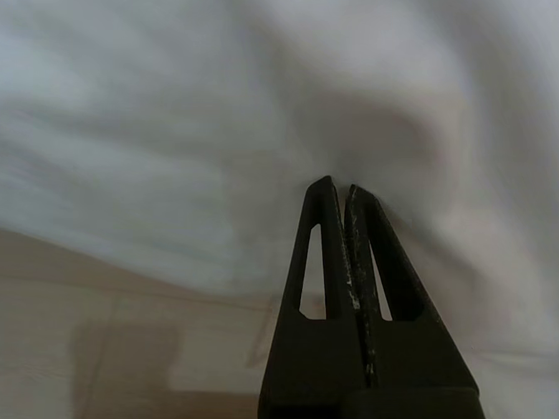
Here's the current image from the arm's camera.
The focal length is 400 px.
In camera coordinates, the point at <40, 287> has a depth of 66.2 cm.
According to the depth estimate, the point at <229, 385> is 56.5 cm from the camera.
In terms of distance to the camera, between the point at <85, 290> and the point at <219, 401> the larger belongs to the point at <85, 290>.
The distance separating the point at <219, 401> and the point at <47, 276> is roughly 34.2 cm.
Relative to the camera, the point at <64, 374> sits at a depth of 60.3 cm.
